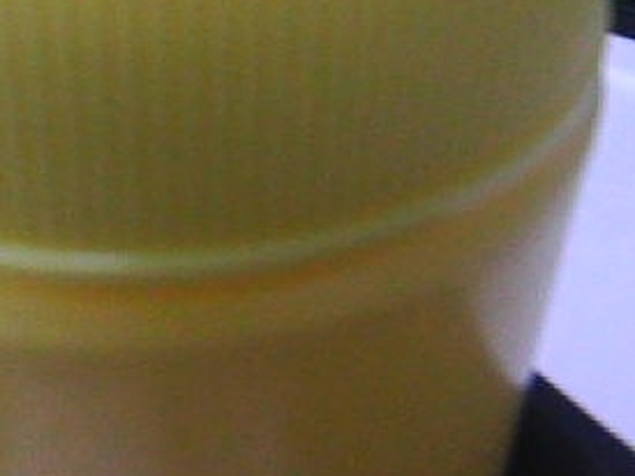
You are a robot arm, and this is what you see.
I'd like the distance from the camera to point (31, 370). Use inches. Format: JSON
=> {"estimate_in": 2.4}
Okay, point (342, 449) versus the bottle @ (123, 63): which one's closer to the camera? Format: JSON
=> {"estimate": "bottle @ (123, 63)"}
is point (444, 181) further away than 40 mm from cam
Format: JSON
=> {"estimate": true}
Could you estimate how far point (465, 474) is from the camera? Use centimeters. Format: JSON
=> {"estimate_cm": 8.5}
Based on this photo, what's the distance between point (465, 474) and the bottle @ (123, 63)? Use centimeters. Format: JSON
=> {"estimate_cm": 4.6}
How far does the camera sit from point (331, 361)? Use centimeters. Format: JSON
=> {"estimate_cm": 6.6}
